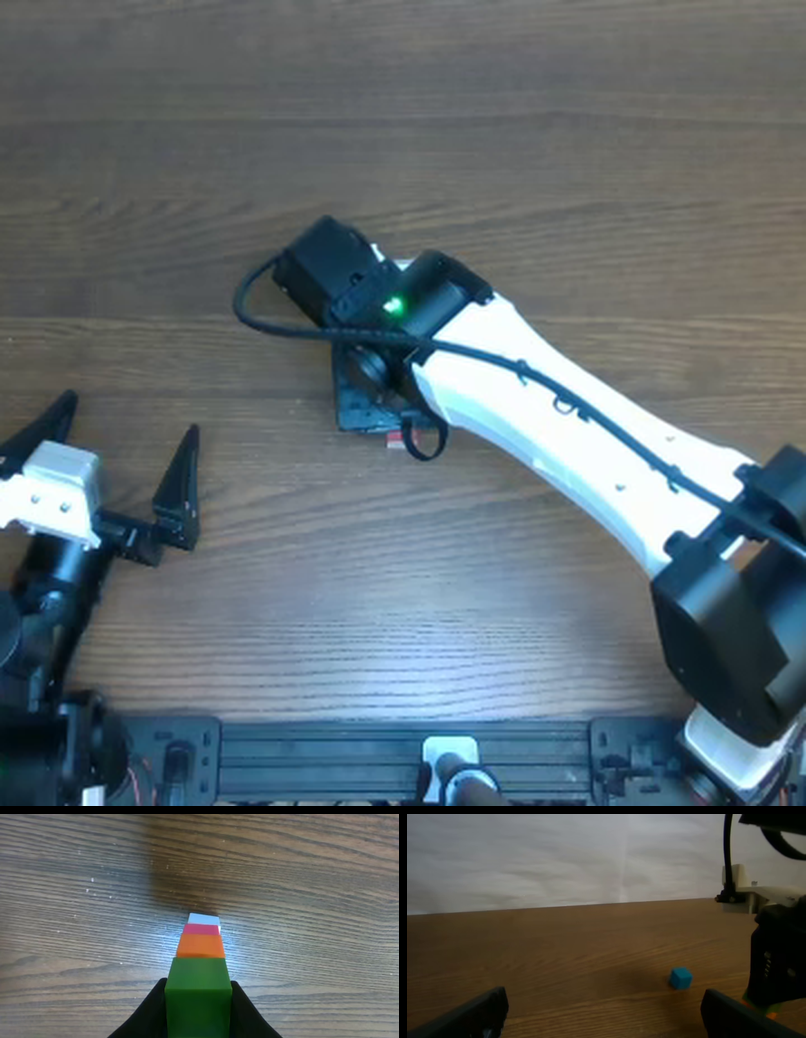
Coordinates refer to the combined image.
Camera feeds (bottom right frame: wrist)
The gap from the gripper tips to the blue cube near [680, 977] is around 28.6 centimeters.
